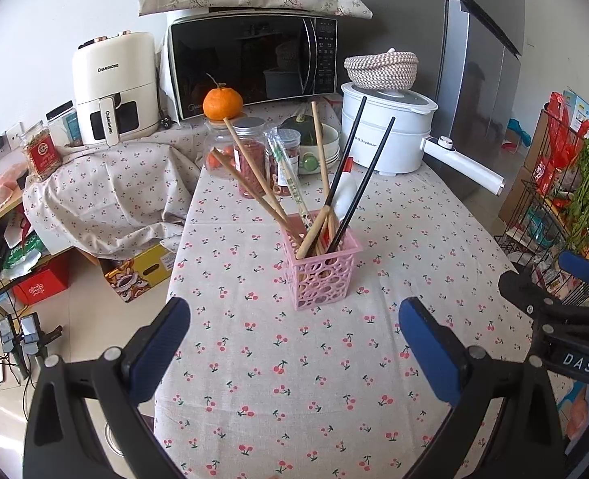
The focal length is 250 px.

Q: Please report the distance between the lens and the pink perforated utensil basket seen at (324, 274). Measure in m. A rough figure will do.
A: 0.27
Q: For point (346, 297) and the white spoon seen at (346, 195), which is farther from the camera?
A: point (346, 297)
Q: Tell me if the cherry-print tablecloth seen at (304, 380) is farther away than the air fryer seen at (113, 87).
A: no
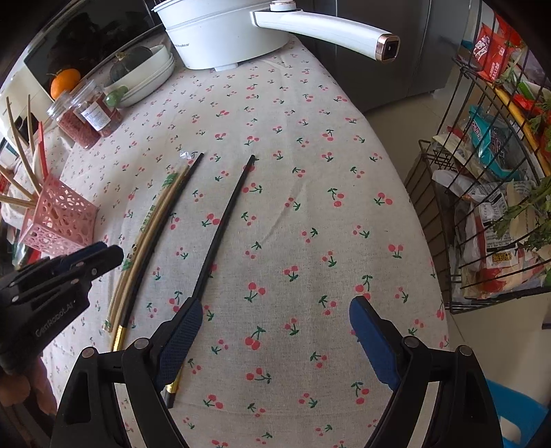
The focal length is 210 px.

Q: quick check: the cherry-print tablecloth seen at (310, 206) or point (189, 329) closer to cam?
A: point (189, 329)
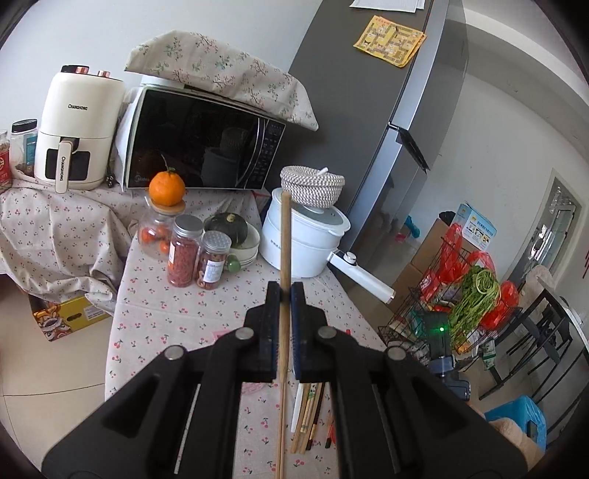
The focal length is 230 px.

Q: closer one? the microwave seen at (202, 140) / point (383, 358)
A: point (383, 358)
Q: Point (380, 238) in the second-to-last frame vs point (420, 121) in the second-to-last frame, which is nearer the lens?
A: point (380, 238) in the second-to-last frame
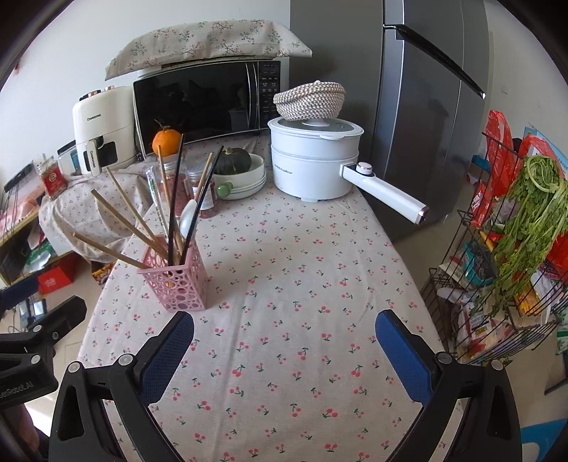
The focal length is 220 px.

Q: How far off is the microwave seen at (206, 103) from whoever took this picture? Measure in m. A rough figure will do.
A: 0.50
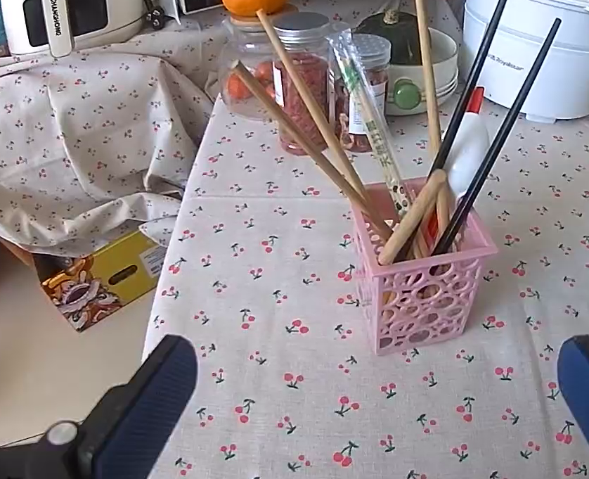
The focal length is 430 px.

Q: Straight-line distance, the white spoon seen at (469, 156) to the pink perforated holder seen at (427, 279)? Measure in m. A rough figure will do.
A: 0.08
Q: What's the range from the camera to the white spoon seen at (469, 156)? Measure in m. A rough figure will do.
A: 0.24
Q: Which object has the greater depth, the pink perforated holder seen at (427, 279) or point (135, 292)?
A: point (135, 292)
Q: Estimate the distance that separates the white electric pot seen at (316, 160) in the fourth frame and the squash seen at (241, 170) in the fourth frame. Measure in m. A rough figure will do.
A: 0.18
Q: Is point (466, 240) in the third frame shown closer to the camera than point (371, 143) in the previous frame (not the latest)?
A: no
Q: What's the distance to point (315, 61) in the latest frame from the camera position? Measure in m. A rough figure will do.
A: 0.40
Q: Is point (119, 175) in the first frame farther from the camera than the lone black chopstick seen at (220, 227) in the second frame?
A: yes
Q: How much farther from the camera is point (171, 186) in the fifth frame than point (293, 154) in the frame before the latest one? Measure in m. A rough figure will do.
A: 0.23
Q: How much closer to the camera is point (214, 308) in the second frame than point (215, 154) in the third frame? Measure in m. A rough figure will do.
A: 0.41
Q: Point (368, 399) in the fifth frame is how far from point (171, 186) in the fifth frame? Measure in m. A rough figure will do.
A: 0.51
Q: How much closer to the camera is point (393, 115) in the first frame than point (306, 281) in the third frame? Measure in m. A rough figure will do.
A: 0.20
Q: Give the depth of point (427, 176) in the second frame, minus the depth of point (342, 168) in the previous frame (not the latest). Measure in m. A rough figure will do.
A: -0.16
